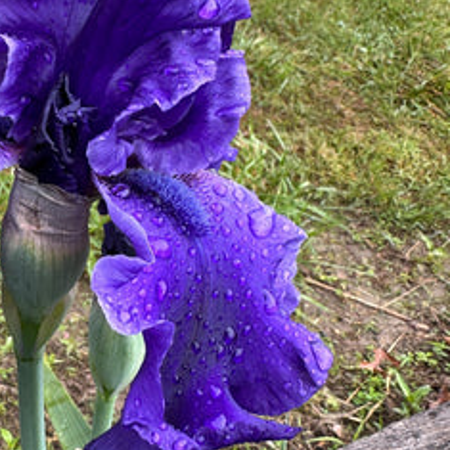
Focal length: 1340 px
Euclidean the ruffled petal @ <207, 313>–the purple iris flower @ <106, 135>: 5 cm.
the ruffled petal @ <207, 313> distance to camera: 31 cm.
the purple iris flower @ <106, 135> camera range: 32 cm.
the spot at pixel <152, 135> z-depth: 33 cm.
